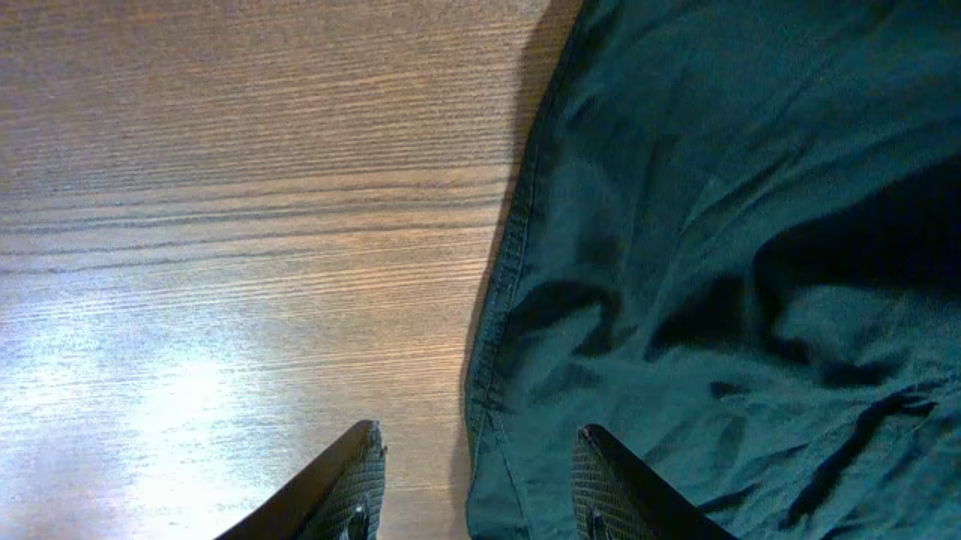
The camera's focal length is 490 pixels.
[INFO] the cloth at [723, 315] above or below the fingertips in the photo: above
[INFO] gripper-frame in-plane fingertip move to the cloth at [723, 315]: right by 11.4 centimetres, down by 4.2 centimetres
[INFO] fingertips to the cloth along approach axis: 12.5 centimetres
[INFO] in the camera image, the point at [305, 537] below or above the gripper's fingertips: below
